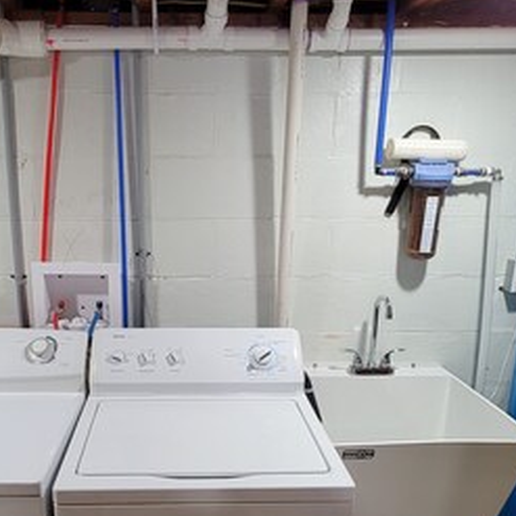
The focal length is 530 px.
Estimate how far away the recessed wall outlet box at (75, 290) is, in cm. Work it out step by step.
Endpoints: (28, 294), (121, 294)
Real span: about 34.0 cm
Apparent span = 121 - 28 = 93 px
Distance from the camera = focal length * real span / apparent span = 530 * 34.0 / 93 = 193.8 cm
